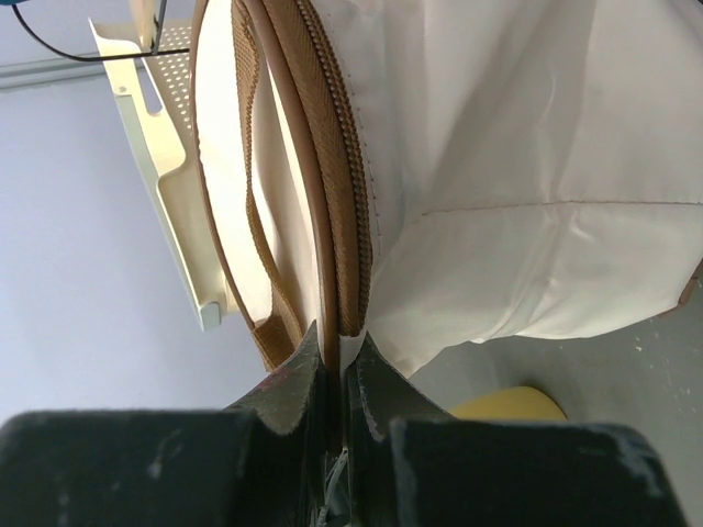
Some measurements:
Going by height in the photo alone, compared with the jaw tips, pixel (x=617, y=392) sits lower.
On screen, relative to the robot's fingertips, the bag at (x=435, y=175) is higher.
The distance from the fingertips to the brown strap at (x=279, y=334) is 0.064 m.
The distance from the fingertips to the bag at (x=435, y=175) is 0.060 m.
